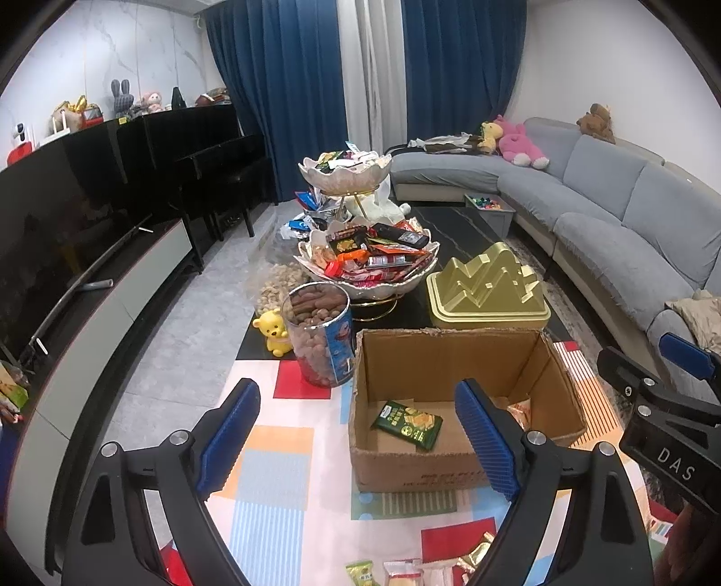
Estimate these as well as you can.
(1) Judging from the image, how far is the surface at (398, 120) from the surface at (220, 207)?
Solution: 168.9 centimetres.
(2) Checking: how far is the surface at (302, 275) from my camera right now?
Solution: 55.4 centimetres.
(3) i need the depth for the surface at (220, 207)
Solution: 174.1 centimetres.
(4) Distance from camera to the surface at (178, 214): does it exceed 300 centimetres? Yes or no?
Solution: No.
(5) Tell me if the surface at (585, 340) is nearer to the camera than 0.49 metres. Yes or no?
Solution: No.
